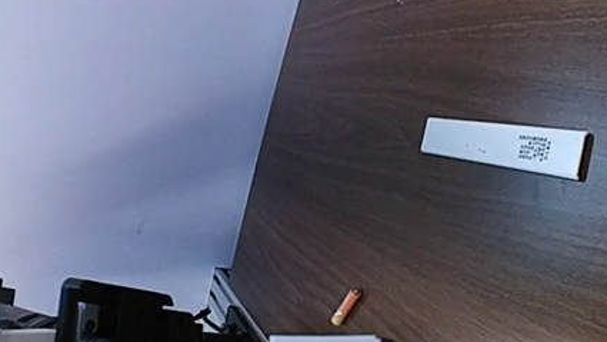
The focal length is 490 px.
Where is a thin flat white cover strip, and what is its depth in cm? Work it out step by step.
Pixel: (506, 148)
Edges: (503, 168), (510, 124)
Apparent size = √((510 − 503)² + (168 − 124)²) = 45 px
Actual size ≈ 3.0 cm
Depth = focal length × actual size / apparent size = 490 × 3.0 / 45 = 32.7 cm
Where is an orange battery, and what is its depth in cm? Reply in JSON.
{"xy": [346, 306], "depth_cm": 42.5}
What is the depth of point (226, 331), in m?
0.634
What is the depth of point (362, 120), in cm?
48.1
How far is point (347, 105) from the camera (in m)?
0.514
